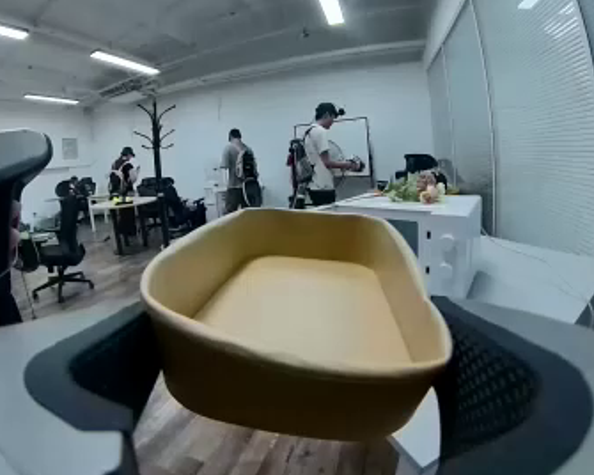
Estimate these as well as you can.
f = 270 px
Which is at a greater distance from the camera, pixel (190, 18) or pixel (213, 140)? -> Pixel (213, 140).
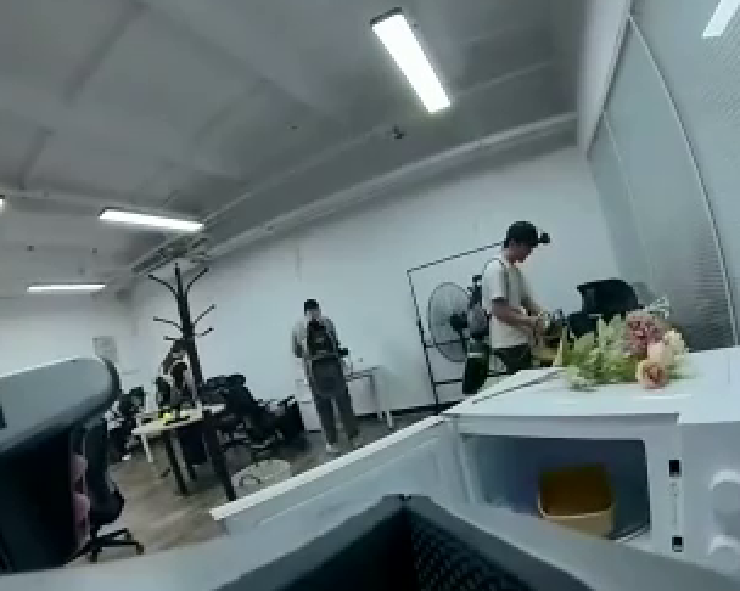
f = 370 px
Which is at a greater distance from the camera, the microwave seen at (707, 446) or pixel (324, 224)? -> Pixel (324, 224).
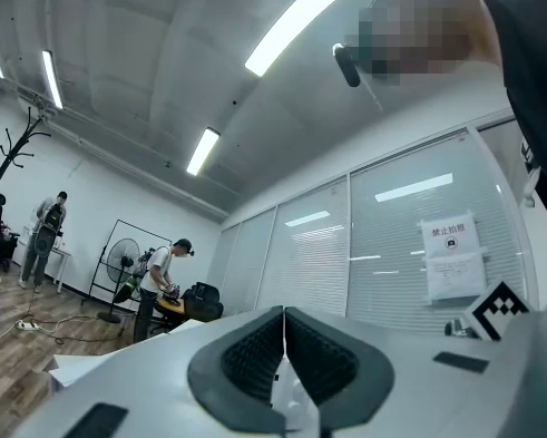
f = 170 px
Which is at a greater distance from the camera, pixel (332, 195) or pixel (234, 153)? -> Pixel (234, 153).
